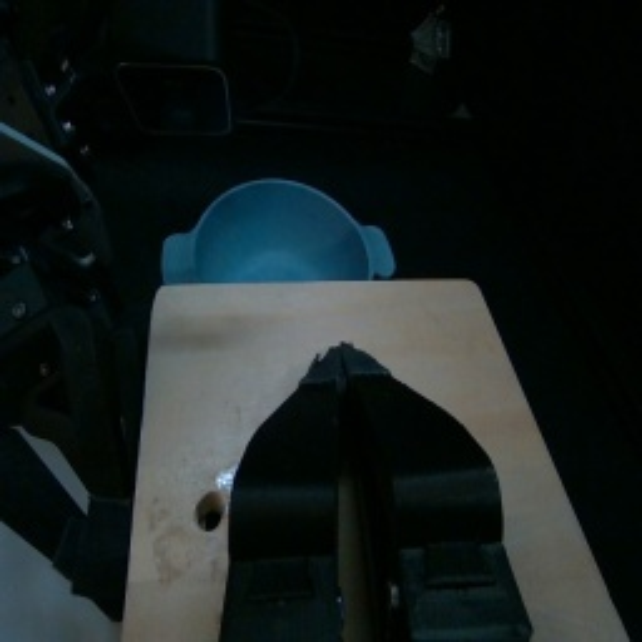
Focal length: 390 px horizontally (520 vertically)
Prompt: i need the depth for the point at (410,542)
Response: 7.2 centimeters

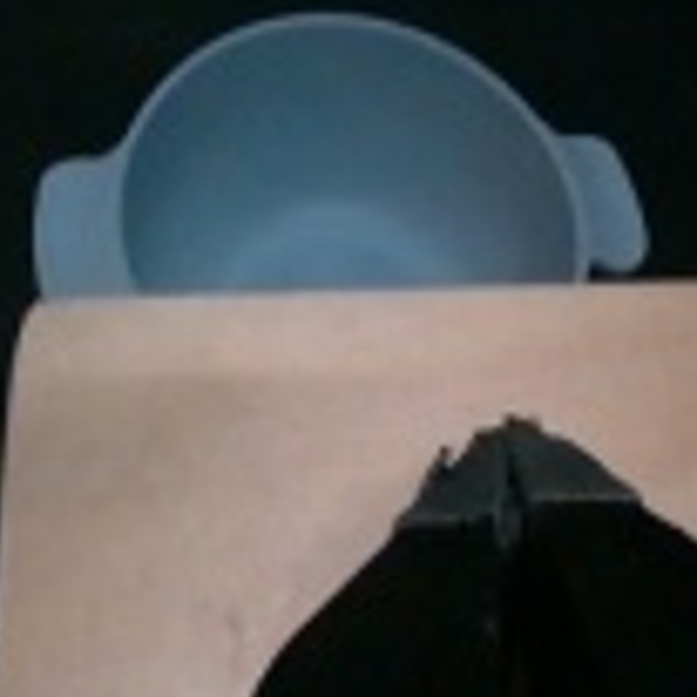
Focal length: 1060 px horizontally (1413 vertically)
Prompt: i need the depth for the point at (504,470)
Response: 12.2 centimeters

